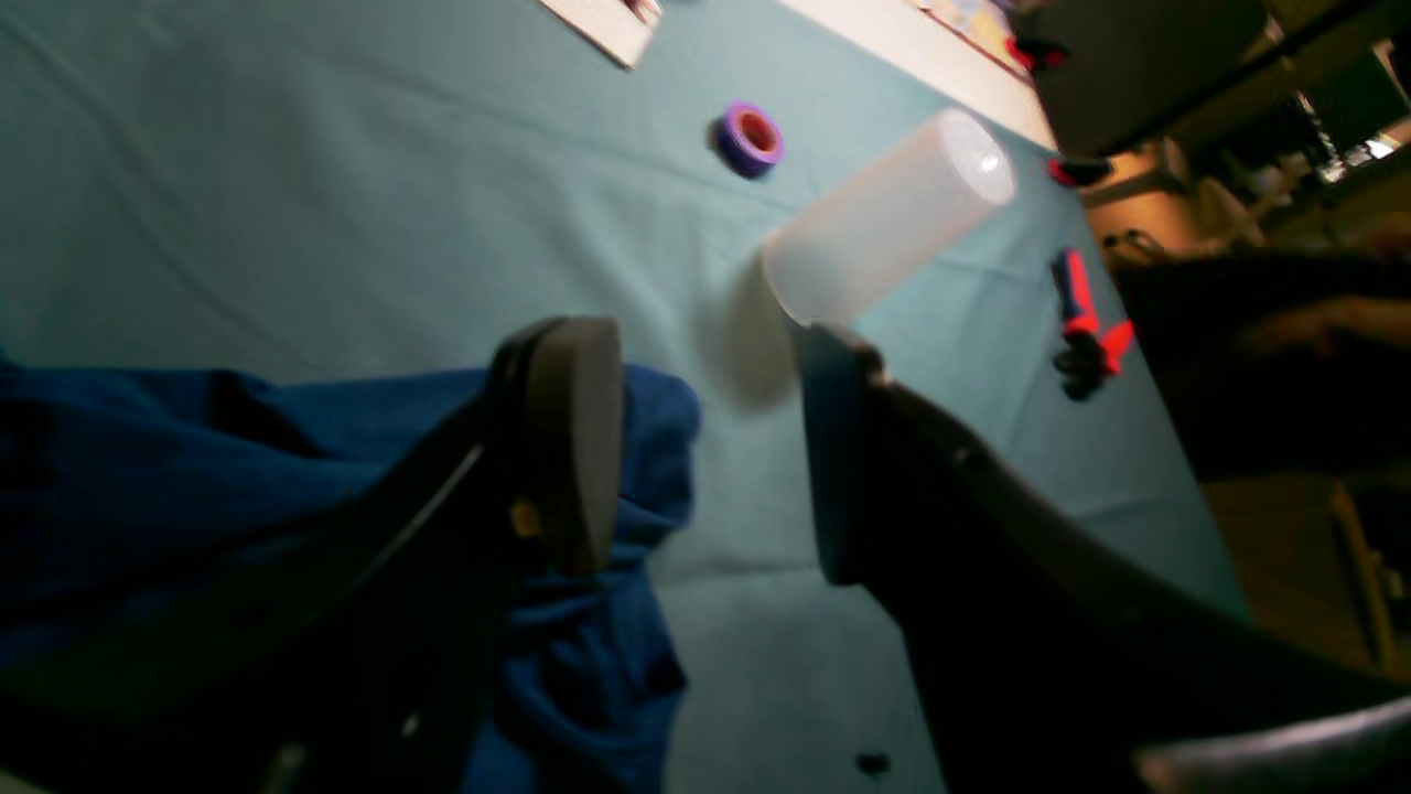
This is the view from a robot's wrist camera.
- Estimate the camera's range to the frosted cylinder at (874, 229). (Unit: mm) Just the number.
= 341
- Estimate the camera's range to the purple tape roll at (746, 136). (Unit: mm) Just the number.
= 432
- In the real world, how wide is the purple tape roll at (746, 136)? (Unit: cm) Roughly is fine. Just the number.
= 5
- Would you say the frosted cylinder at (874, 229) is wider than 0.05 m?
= Yes.
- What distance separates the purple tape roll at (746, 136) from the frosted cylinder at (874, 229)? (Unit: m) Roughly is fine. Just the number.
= 0.15
